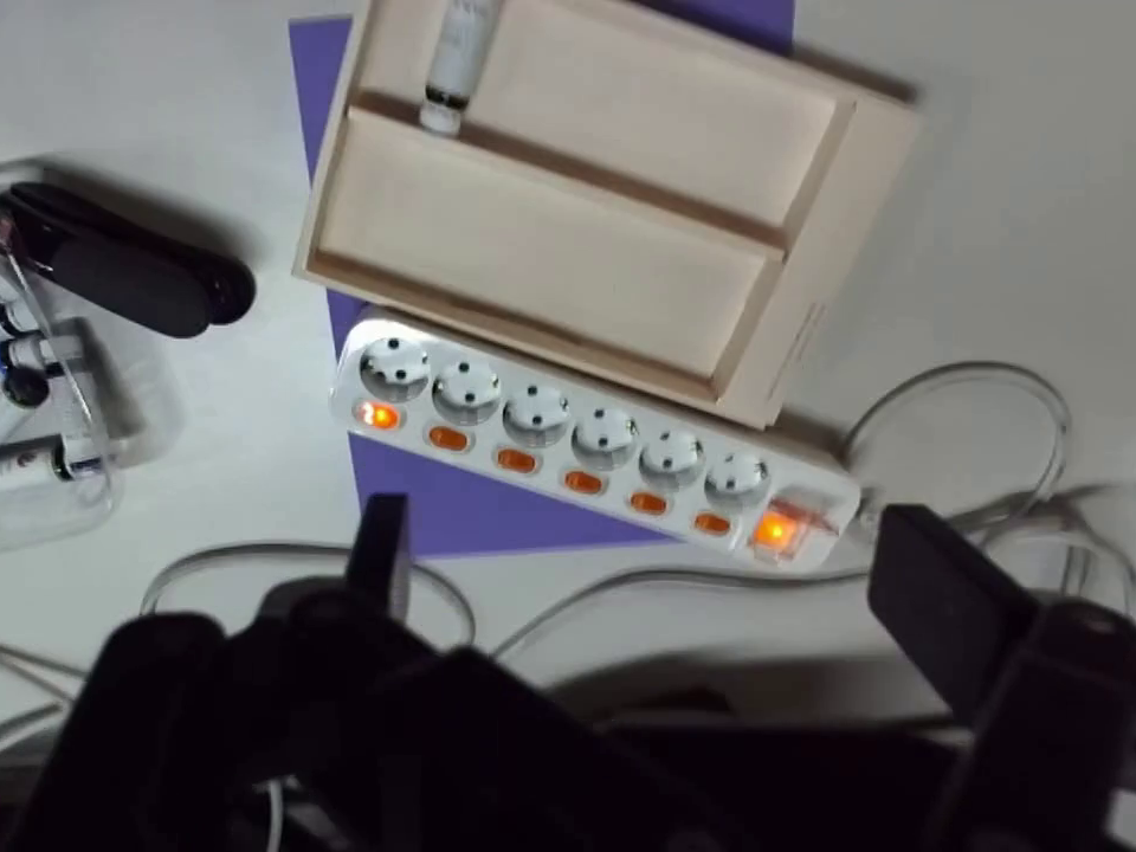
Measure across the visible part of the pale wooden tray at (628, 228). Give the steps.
Real size ≈ 28.3 cm
Edges: (337, 98), (848, 268)
Size in pixels = √((848 - 337)² + (268 - 98)²) = 539 px
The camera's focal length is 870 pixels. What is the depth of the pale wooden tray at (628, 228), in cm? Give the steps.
Distance from the camera = focal length · real size / size in pixels = 870 · 28.3 / 539 = 45.7 cm
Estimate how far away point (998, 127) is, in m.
0.46
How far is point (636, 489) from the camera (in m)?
0.51
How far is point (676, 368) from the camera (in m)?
0.51
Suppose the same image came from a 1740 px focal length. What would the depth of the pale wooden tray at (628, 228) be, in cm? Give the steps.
Distance from the camera = focal length · real size / size in pixels = 1740 · 28.3 / 539 = 91.4 cm
